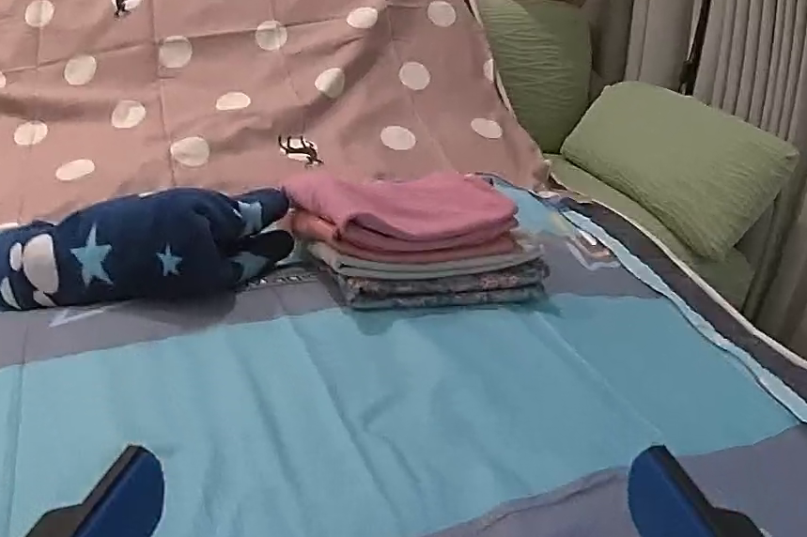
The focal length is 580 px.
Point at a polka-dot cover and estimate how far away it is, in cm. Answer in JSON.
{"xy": [228, 69], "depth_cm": 104.2}
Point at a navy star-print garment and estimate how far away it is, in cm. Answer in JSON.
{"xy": [181, 243], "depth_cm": 47.3}
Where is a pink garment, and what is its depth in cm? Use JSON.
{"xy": [447, 208], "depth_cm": 57.0}
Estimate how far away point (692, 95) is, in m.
1.20
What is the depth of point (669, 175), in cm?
102.7
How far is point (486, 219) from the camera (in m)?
0.56
